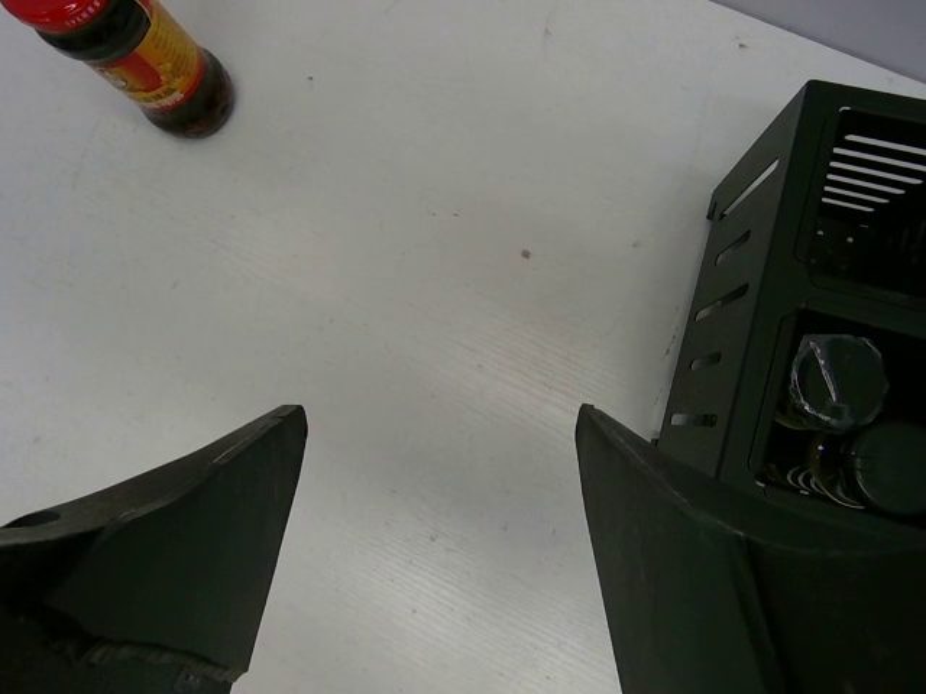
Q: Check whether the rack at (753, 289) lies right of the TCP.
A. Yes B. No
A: A
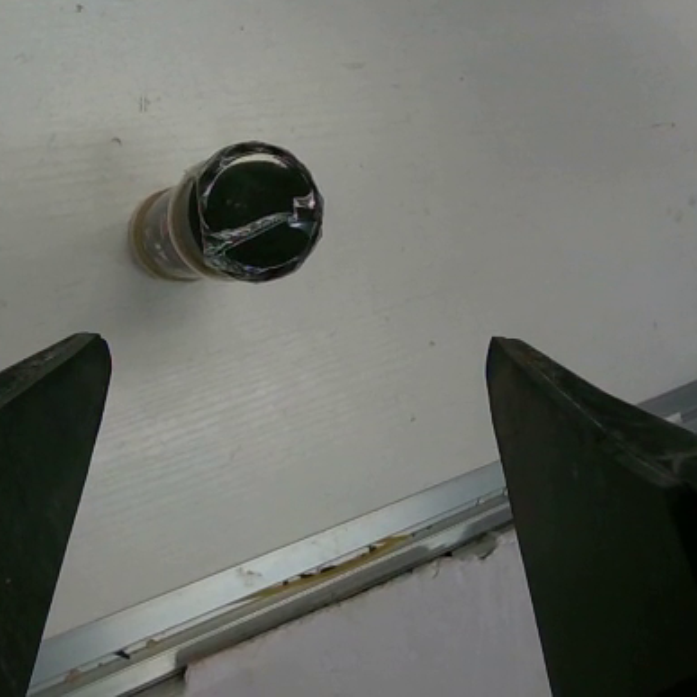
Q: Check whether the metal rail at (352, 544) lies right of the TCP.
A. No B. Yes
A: B
